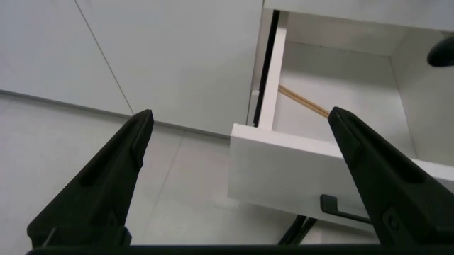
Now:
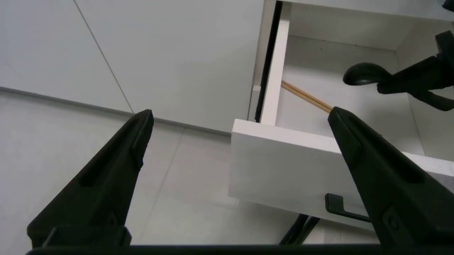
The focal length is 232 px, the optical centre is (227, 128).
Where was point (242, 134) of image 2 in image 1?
[241, 138]
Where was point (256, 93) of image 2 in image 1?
[254, 97]
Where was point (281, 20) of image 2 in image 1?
[279, 28]
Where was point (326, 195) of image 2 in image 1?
[321, 195]
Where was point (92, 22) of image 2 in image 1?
[95, 28]
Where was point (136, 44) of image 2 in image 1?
[138, 50]
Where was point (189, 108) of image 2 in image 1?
[189, 111]
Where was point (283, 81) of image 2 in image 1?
[280, 86]
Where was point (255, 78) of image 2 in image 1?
[253, 83]
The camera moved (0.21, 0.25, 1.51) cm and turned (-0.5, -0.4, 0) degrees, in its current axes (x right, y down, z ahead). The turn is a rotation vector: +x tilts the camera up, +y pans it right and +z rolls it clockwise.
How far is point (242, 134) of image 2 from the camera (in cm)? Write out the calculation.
In image 1: (241, 138)
Lens distortion: small
With the camera's turn undone = (241, 138) rotated by (0.5, 0.4, 0) degrees = (243, 136)
Parallax in y = 136 − 134 = 2 px, too small to triangulate
Depth by eye ≈ 22.5 cm
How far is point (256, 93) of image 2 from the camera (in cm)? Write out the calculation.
In image 1: (254, 97)
Lens distortion: small
With the camera's turn undone = (254, 97) rotated by (0.5, 0.4, 0) degrees = (256, 95)
Parallax in y = 95 − 93 = 2 px, too small to triangulate
Depth by eye ≈ 57.3 cm
